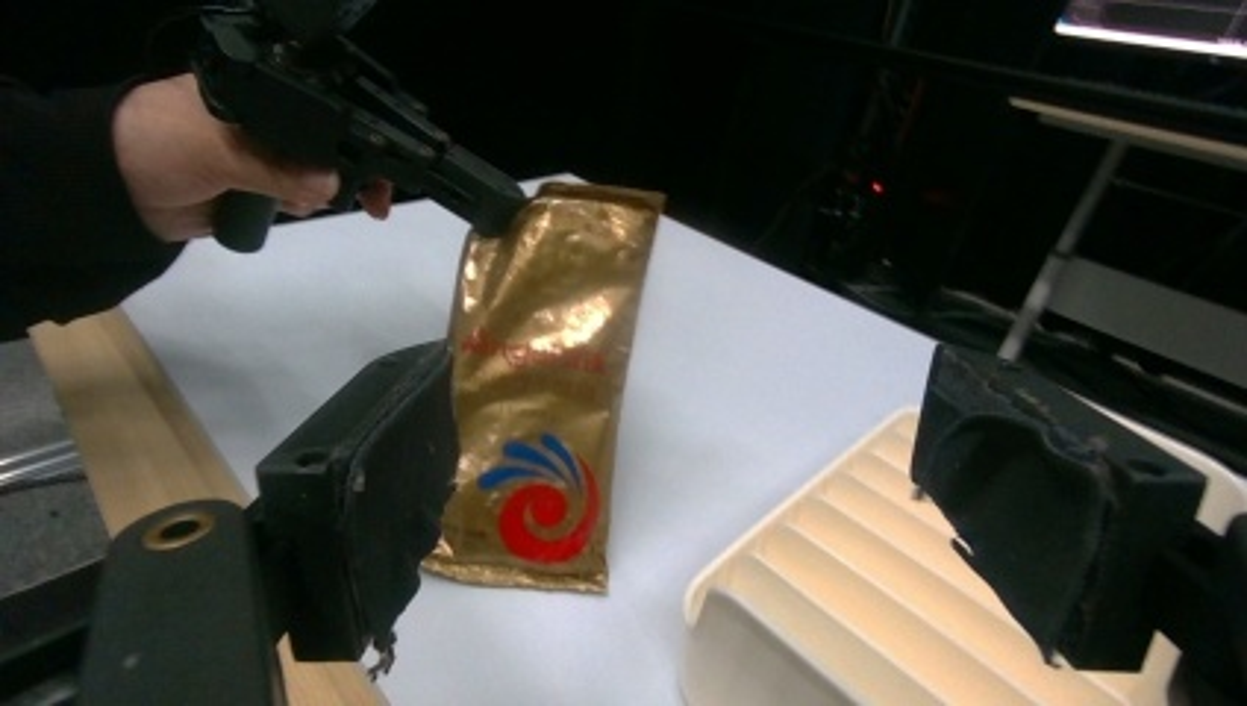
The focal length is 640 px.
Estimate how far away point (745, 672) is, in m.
0.208
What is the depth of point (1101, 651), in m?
0.072
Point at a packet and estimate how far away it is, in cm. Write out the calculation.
Position in the image: (551, 277)
Edges: (509, 585), (568, 183)
Apparent size = √((568 - 509)² + (585 - 183)²) = 406 px
Actual size ≈ 18.7 cm
Depth = focal length · actual size / apparent size = 640 · 18.7 / 406 = 29.5 cm
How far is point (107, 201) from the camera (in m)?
0.263
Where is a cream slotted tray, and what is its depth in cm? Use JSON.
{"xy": [842, 613], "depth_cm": 24.5}
